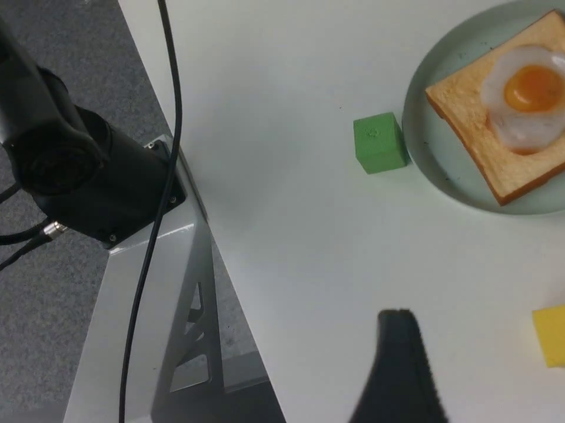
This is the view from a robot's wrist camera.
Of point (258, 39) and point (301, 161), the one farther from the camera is point (258, 39).
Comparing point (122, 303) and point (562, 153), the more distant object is point (122, 303).
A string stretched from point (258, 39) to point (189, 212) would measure one hundred ninety-nine millimetres.
